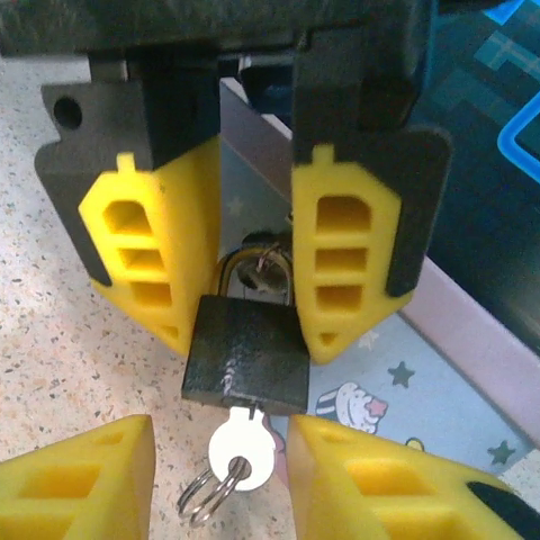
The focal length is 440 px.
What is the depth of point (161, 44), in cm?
7.0
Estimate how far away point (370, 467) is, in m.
0.07
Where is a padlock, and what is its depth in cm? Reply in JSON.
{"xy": [249, 359], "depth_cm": 11.4}
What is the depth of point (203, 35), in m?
0.07
